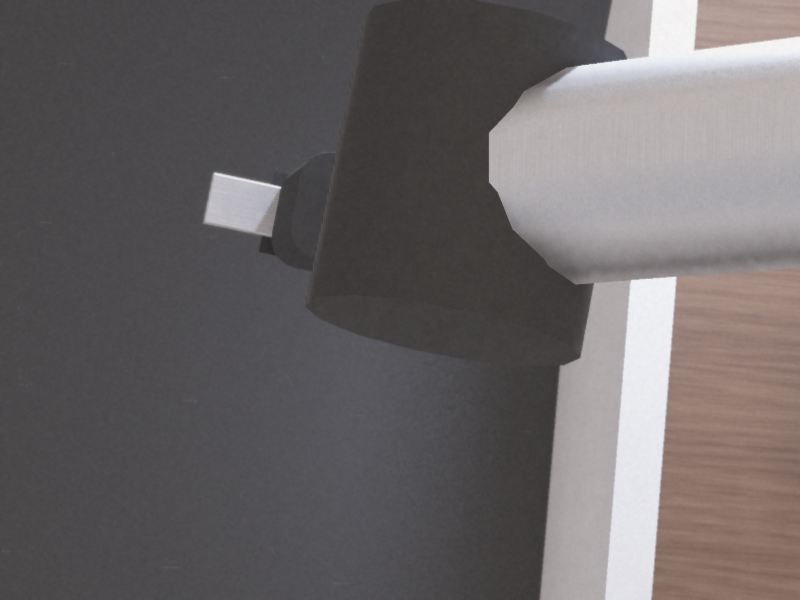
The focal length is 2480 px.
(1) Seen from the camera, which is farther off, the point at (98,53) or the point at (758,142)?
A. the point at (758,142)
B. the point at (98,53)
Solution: B
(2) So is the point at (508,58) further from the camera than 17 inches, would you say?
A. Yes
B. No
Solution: A
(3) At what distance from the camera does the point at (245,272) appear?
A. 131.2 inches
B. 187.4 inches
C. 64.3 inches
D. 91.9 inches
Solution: D
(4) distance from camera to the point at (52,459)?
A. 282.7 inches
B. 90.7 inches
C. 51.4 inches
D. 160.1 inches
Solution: B
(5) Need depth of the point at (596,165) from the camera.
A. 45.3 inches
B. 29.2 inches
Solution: B
